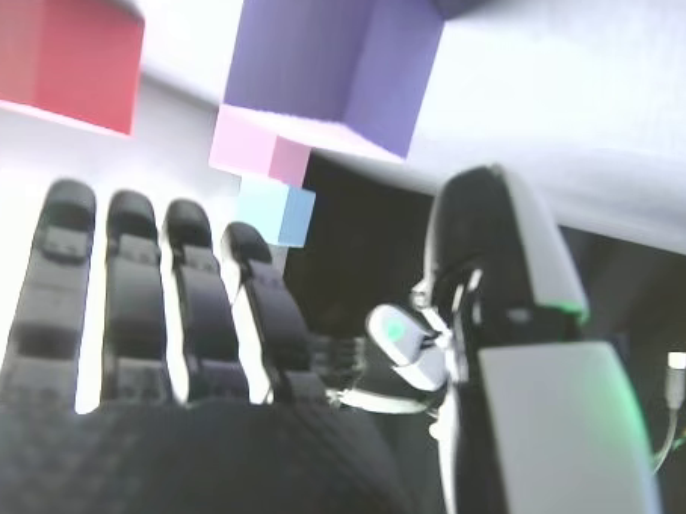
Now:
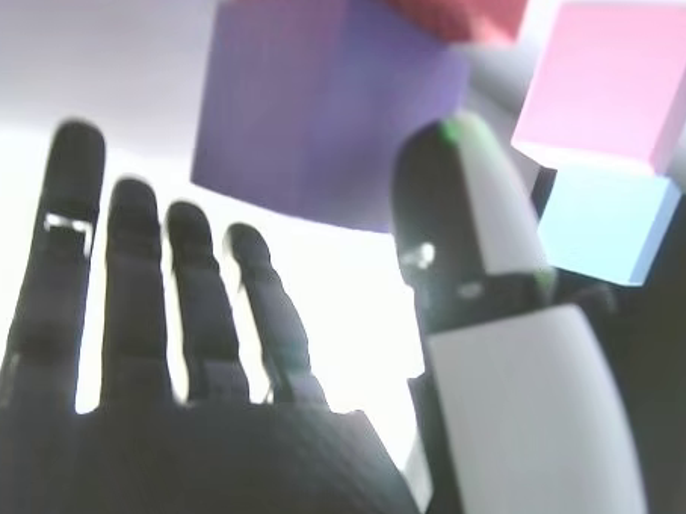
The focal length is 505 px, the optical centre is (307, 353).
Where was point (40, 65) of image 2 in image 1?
out of view
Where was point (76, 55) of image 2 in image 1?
out of view
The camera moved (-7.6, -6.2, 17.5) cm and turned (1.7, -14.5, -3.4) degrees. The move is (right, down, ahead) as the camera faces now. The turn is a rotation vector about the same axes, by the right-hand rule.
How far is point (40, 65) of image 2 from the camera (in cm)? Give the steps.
Same point in image 1: out of view, so can't triangulate
Depth ≈ 25.1 cm
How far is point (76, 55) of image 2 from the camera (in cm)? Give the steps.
Same point in image 1: out of view, so can't triangulate
Depth ≈ 26.0 cm
